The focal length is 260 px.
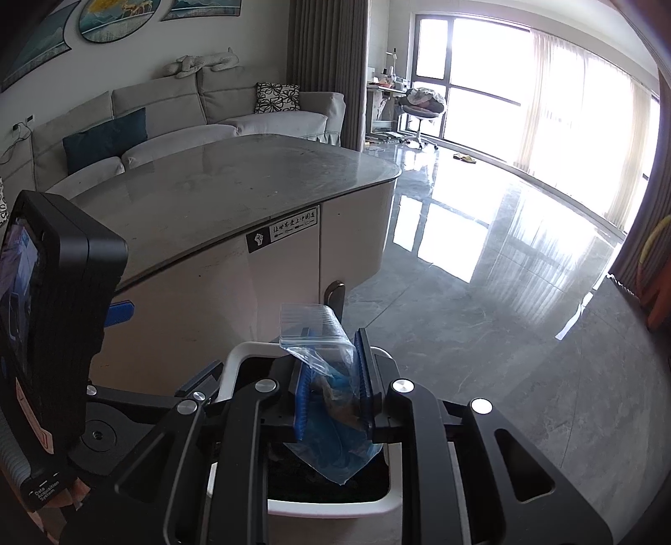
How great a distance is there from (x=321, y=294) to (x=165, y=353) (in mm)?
296

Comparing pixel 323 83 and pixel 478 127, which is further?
pixel 478 127

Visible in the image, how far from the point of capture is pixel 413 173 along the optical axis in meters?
1.87

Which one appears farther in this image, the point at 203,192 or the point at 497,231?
the point at 497,231

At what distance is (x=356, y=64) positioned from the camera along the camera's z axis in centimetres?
162.0

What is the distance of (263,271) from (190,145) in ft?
4.27

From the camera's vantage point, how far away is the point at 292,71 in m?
2.02

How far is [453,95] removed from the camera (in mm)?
2720

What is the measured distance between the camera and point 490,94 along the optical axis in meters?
2.35

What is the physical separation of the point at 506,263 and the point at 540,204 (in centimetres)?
154.0

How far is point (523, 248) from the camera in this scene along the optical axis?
3.670 feet

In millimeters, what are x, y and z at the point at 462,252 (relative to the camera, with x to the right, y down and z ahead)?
(557, -101, 1029)

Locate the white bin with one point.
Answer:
[335, 509]

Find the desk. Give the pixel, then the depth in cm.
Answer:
(235,184), 38.9 cm

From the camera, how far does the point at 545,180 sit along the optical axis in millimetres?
2354

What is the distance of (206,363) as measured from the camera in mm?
352

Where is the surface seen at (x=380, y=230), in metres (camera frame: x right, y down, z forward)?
(0.092, -0.092, 0.518)

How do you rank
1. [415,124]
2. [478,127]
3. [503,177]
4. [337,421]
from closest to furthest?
[337,421], [503,177], [478,127], [415,124]

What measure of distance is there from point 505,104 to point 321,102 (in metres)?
2.59
